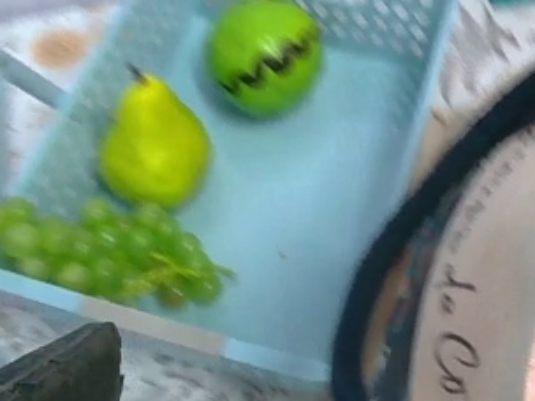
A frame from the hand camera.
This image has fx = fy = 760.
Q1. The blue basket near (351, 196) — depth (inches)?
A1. Approximately 20.6 in.

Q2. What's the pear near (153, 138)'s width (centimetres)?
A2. Approximately 6.6 cm.

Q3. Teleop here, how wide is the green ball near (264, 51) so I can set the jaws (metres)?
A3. Approximately 0.076 m.

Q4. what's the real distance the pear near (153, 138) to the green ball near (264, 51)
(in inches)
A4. Approximately 3.7 in.

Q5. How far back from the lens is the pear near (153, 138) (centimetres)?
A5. Approximately 45.6 cm.

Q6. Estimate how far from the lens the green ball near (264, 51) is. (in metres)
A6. Approximately 0.491 m.

